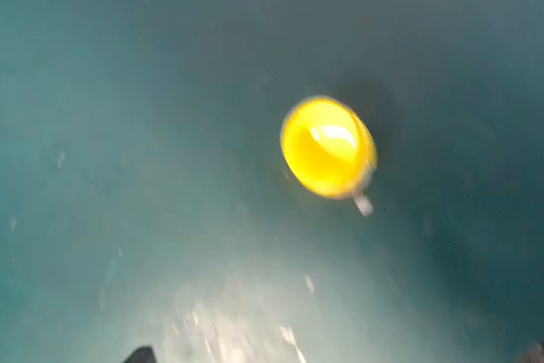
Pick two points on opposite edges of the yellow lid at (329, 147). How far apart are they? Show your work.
Physical span ≈ 3.2 cm
Edges: (291, 170), (365, 126)
Apparent span = √((365 - 291)² + (170 - 126)²) = 86 px
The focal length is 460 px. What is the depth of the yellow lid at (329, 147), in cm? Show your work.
Depth = focal length · physical span / apparent span = 460 · 3.2 / 86 = 17.1 cm
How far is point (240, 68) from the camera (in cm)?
22.9
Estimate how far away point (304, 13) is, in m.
0.23
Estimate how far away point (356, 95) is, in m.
0.21
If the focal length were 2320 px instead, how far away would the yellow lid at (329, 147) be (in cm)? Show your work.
Depth = focal length · physical span / apparent span = 2320 · 3.2 / 86 = 86.3 cm
